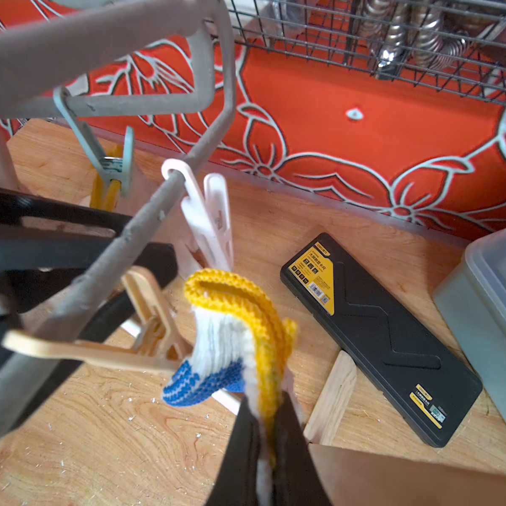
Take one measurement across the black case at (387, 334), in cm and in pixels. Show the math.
Physical span ~ 9.3 cm
Edges: (355, 363), (412, 313)
Apparent span = sqrt((412 - 355)**2 + (363 - 313)**2) = 76 px
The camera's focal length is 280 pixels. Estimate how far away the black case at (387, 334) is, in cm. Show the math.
Depth = focal length * physical span / apparent span = 280 * 9.3 / 76 = 34.3 cm
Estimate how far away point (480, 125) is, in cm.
31.3
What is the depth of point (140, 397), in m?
0.330
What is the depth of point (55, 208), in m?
0.127
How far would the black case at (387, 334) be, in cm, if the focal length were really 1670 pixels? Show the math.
Depth = focal length * physical span / apparent span = 1670 * 9.3 / 76 = 204.4 cm
